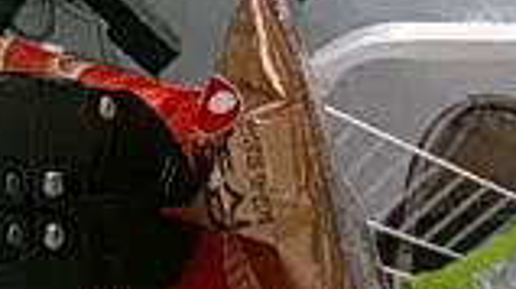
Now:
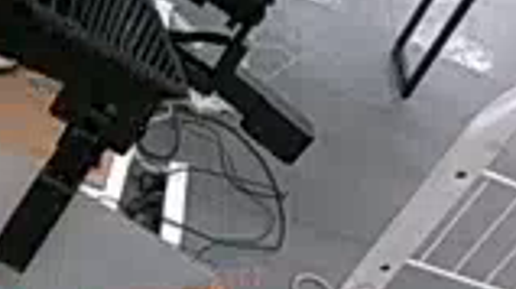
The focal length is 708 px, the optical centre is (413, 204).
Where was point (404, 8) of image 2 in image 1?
out of view
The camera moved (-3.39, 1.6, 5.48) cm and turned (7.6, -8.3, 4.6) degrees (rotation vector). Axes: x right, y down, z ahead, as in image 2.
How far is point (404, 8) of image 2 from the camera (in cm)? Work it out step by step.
Same point in image 1: out of view, so can't triangulate
Depth ≈ 294.9 cm
